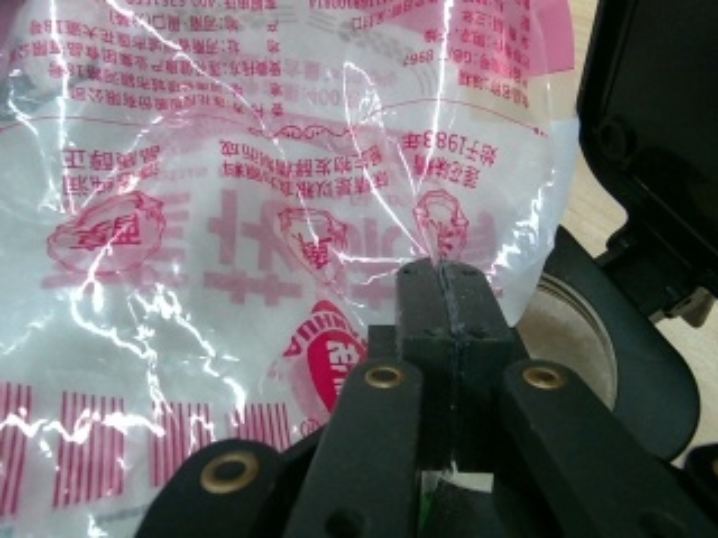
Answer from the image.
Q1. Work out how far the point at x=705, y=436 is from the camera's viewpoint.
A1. It's roughly 0.156 metres from the lens.

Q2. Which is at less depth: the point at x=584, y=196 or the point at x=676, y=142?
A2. Going with the point at x=676, y=142.

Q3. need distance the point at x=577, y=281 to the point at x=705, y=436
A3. Close to 0.095 metres.

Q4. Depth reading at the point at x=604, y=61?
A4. The camera is 0.103 metres from the point at x=604, y=61.

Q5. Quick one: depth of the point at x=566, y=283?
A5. That's 0.111 metres.

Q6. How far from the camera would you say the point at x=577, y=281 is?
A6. I'd say 0.114 metres.

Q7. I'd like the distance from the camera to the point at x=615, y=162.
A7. Maybe 0.115 metres.

